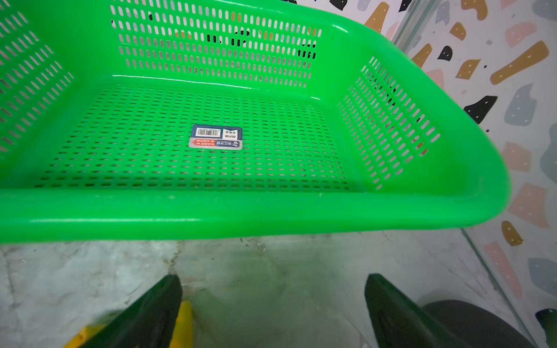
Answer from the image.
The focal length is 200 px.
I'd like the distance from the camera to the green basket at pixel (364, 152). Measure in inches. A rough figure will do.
Looks like 9 in.

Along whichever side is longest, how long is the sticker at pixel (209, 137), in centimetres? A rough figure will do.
I'd put the sticker at pixel (209, 137) at 6 cm.

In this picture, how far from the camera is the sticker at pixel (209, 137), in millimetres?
214 mm or so.

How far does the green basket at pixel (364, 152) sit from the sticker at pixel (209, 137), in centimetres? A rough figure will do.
Roughly 17 cm in a straight line.

